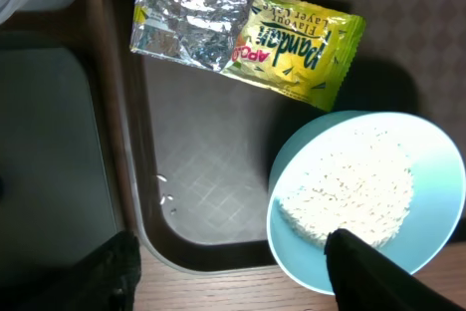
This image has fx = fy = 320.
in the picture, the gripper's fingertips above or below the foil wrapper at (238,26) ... Below
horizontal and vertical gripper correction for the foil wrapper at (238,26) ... Right 5 mm / up 46 mm
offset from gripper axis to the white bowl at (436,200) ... Right 131 mm / down 56 mm
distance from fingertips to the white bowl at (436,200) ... 169 mm
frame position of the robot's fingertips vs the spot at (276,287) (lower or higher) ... Higher
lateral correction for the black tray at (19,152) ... Left
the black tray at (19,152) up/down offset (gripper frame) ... Down 25 mm
